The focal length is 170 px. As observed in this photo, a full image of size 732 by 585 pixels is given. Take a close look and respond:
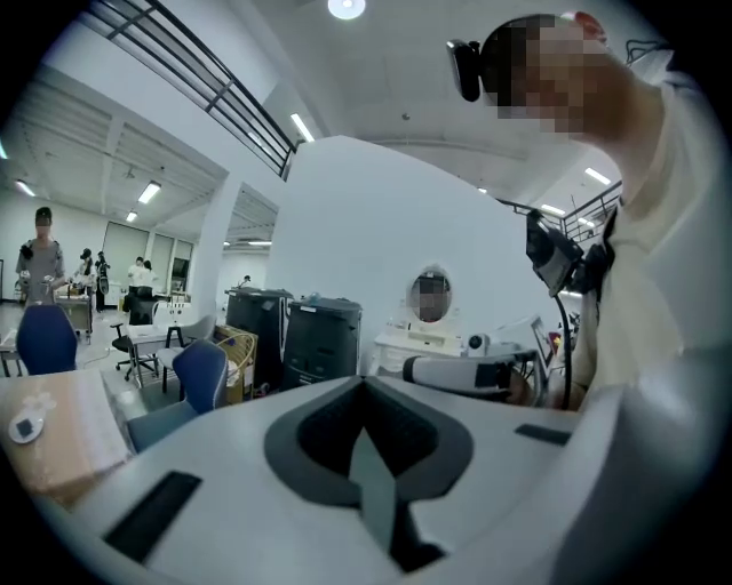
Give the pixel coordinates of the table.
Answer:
(62, 439)

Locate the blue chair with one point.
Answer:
(197, 375)

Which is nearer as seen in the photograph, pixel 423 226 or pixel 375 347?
pixel 375 347

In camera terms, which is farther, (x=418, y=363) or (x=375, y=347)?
(x=375, y=347)

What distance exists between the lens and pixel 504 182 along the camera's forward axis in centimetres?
410.5

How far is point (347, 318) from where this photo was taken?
126.1 centimetres

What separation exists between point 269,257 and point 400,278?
188.1 cm

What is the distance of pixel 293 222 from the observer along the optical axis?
7.372 feet

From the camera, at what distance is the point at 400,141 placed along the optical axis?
4.066 m

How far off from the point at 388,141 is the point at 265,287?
17.371ft

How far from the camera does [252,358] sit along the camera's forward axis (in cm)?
127.7

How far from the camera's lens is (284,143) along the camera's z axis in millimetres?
2249

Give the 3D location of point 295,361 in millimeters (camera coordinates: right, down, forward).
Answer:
(-525, 552, 1261)

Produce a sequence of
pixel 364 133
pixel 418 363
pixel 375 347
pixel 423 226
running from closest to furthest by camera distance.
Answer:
pixel 418 363
pixel 375 347
pixel 423 226
pixel 364 133

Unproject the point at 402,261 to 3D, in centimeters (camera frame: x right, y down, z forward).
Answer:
(43.4, -33.9, 183.2)

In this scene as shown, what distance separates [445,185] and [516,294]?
148.4 cm

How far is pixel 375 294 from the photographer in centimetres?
187.4

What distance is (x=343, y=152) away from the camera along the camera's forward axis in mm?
2123

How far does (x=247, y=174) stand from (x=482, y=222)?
286.8 centimetres
